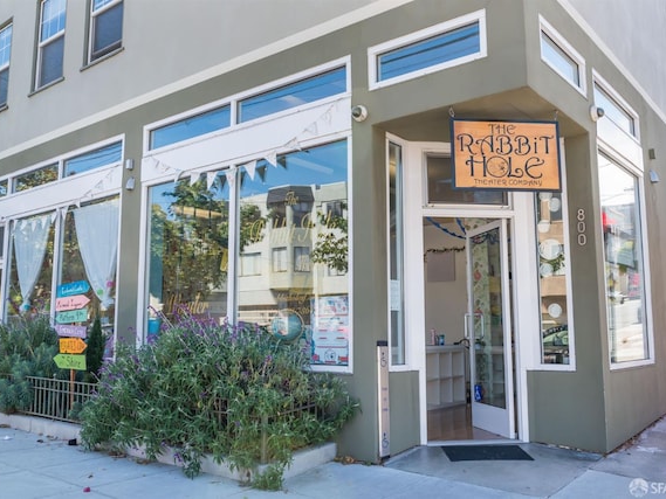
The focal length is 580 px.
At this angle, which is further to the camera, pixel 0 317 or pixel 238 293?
pixel 0 317

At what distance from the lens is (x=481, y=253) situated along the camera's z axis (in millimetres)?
6975

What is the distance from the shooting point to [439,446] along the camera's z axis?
6007 mm

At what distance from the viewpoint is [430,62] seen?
5.63 m

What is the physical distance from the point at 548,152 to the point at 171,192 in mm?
5009

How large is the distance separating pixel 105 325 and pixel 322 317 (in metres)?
4.07

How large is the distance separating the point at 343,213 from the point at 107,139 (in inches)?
191

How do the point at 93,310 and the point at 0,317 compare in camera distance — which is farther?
the point at 0,317

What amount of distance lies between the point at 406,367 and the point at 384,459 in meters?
0.93

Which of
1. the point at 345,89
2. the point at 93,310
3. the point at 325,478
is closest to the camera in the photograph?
the point at 325,478

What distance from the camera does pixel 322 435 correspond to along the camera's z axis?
5.51 m

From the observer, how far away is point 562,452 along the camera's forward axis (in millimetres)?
5705

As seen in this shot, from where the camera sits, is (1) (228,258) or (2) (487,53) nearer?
(2) (487,53)

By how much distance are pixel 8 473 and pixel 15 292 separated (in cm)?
613

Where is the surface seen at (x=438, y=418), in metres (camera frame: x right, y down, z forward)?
(1.38, 2.22, 7.60)

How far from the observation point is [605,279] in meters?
6.17

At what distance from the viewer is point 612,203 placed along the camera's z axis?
683 centimetres

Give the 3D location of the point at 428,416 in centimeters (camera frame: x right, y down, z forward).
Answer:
(127, 222, 772)

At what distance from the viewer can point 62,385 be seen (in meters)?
7.29

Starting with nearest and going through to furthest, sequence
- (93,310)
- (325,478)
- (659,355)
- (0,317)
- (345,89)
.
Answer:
(325,478) < (345,89) < (659,355) < (93,310) < (0,317)

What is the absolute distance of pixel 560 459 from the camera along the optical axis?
5.48 metres

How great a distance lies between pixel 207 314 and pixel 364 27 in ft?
12.8

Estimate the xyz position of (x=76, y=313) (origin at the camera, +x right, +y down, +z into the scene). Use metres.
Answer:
(-3.26, 0.82, 7.39)
